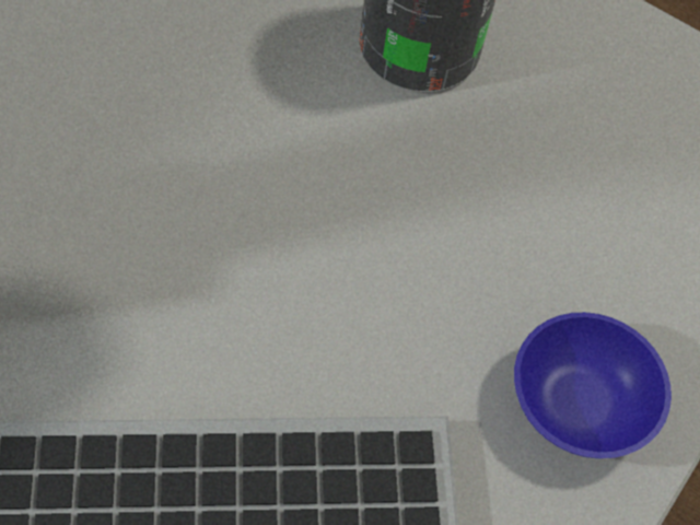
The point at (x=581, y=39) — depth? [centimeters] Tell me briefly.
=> The point at (x=581, y=39) sits about 72.7 centimeters away.
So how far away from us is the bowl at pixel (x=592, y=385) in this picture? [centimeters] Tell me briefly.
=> About 60.7 centimeters.
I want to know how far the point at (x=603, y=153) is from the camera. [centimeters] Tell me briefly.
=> Looks like 68.6 centimeters.
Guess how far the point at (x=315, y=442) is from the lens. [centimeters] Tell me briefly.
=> I'd say 56.5 centimeters.
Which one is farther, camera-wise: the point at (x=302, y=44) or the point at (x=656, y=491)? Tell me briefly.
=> I think the point at (x=302, y=44).
